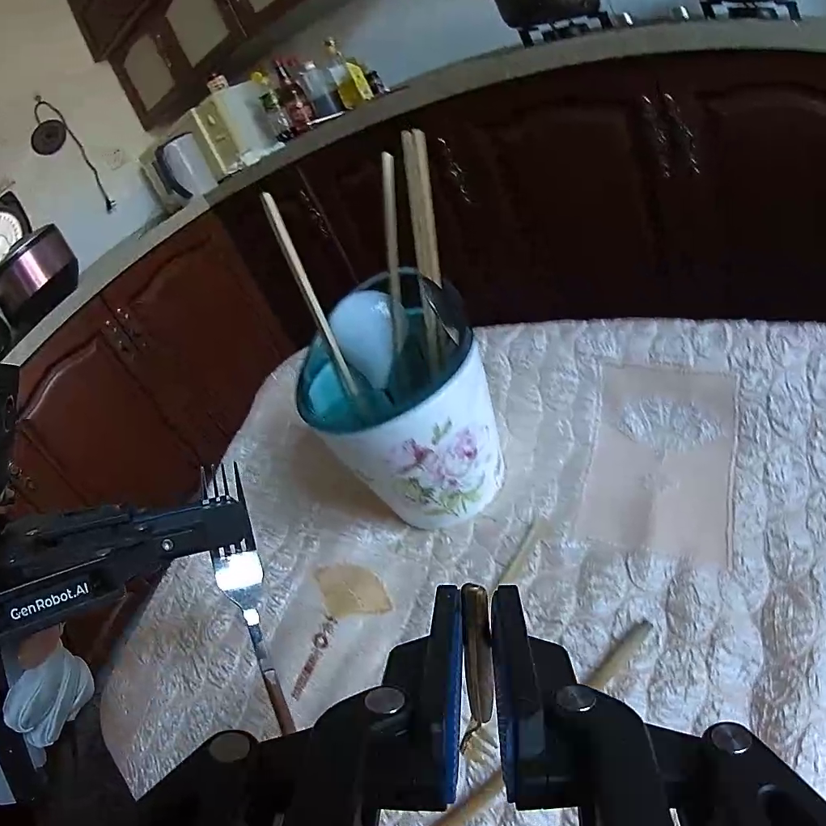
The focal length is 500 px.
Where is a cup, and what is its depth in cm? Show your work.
Position in the image: (421, 439)
Edges: (345, 465), (480, 360)
Size in pixels = sqrt((480 - 345)^2 + (465 - 360)^2) = 171 px
True size: about 10.3 cm
Depth = focal length * true size / size in pixels = 500 * 10.3 / 171 = 30.1 cm
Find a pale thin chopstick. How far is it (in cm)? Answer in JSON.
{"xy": [633, 641], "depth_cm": 24.3}
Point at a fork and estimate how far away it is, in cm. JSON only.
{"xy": [238, 567], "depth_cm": 20.6}
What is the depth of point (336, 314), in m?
0.324
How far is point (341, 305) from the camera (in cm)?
32.3
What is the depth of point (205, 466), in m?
1.292
